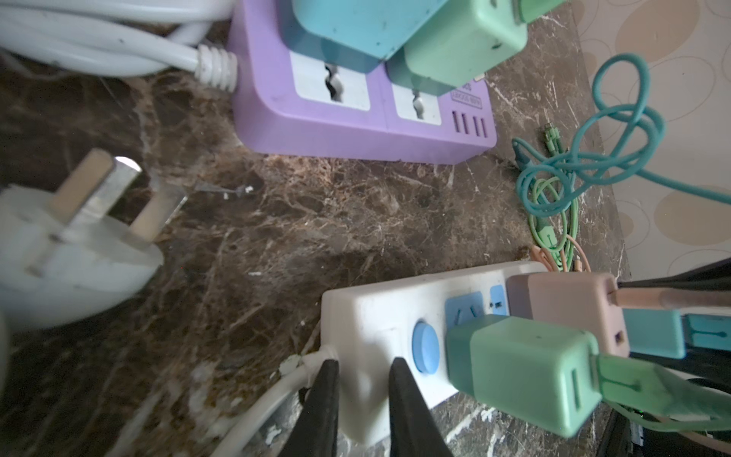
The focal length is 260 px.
Judging from the image, how far is the spot at pixel column 657, row 391 from the spot at pixel column 435, row 358 in cm? Number only. 7.1
Measure the spot at pixel column 331, row 328 to the spot at pixel column 335, row 171, straight line. (Unit: cm) Number only. 7.1
Need the closer of the spot at pixel column 254, row 223 and the spot at pixel column 638, row 225 to the camera. spot at pixel column 254, row 223
